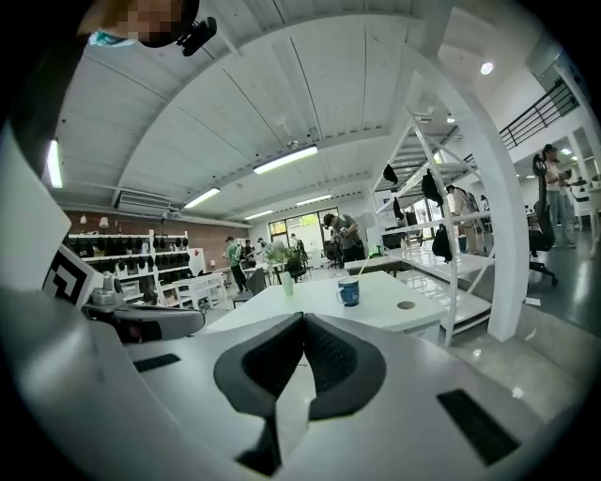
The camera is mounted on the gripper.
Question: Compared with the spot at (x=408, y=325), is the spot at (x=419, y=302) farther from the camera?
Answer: yes

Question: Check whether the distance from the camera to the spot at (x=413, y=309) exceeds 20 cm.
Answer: yes

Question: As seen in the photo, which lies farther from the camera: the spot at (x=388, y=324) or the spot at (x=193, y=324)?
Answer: The spot at (x=388, y=324) is deeper.

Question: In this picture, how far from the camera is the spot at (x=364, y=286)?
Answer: 65.5 cm or so.

